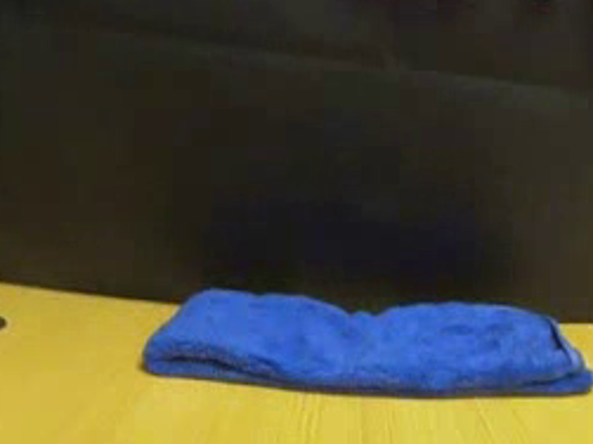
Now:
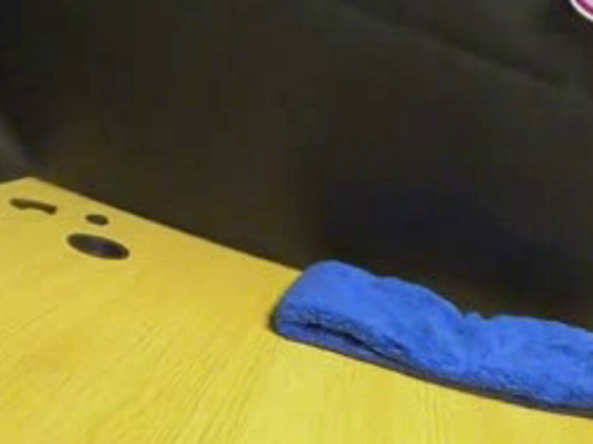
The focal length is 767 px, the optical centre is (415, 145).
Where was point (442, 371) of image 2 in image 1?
[317, 379]
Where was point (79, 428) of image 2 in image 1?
out of view
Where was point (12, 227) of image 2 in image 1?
out of view
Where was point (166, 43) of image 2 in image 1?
out of view
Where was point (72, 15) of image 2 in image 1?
out of view
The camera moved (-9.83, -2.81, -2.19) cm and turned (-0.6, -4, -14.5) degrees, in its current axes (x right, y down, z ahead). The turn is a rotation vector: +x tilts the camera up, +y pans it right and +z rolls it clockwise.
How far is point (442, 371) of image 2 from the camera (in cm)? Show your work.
Match in image 1: (317, 379)
Lens distortion: too large to triangulate
Depth ≈ 56.0 cm
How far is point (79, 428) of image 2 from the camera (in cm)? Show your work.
Match in image 1: out of view, so can't triangulate
Depth ≈ 32.6 cm
